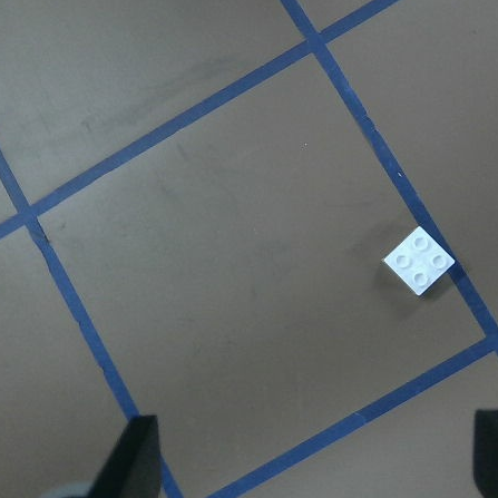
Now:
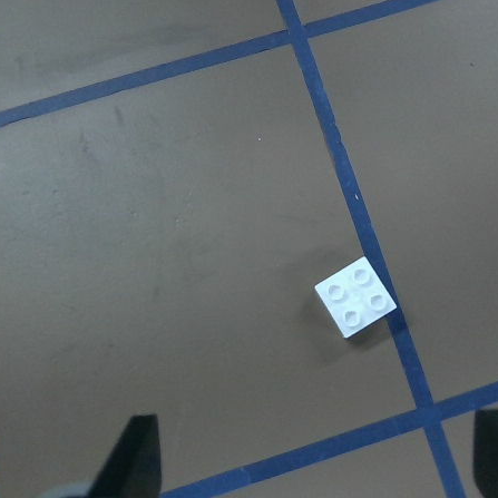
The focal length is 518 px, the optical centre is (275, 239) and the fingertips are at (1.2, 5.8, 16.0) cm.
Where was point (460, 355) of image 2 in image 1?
out of view
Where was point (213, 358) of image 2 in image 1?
[312, 333]
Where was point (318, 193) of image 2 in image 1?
[366, 179]
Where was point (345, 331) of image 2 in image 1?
[417, 290]
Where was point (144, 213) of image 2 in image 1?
[226, 229]
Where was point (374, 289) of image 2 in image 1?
[434, 251]
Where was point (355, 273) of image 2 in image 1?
[415, 242]
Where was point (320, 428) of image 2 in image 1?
[411, 369]
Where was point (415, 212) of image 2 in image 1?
[452, 176]
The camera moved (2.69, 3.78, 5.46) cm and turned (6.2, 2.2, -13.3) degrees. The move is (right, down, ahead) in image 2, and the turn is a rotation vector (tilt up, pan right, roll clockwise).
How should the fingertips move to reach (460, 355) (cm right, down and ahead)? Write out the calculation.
In image 1: out of view, so can't triangulate
Depth by eye: about 28.7 cm
Right of the camera = (x - centre x) * depth / focal length = (460 - 275) * 28.7 / 518 = 10.2 cm
Down from the camera = (y - centre y) * depth / focal length = (355 - 239) * 28.7 / 518 = 6.4 cm
From the fingertips = (right, down, depth) - fingertips = (10.2, 6.4, 28.7) - (1.2, 5.8, 16.0) = (9.0, 0.6, 12.7) cm
Would closing now pinch that exact spot? no
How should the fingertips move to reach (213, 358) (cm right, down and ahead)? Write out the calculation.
In image 1: (312, 333)
Lens distortion: small
With the camera's turn undone = (312, 333) rotated by (-6.2, -2.2, 13.3) degrees = (263, 396)
Parallax in x = 263 - 213 = 50 px
Pixels from centre = 263 - 275 = -12 px
Depth = (focal length * move right - pixels from centre * move ahead) / parallax = (518 * 2.69 - (-12) * 5.46) / 50 = (1393.42 - (-65.52)) / 50 = 1458.94 / 50 = 29.2 cm
Right of the camera = (x - centre x) * depth / focal length = (213 - 275) * 29.2 / 518 = -3.5 cm
Down from the camera = (y - centre y) * depth / focal length = (358 - 239) * 29.2 / 518 = 6.7 cm
From the fingertips = (right, down, depth) - fingertips = (-3.5, 6.7, 29.2) - (1.2, 5.8, 16.0) = (-4.7, 0.9, 13.2) cm
Would closing now pinch that exact spot? no
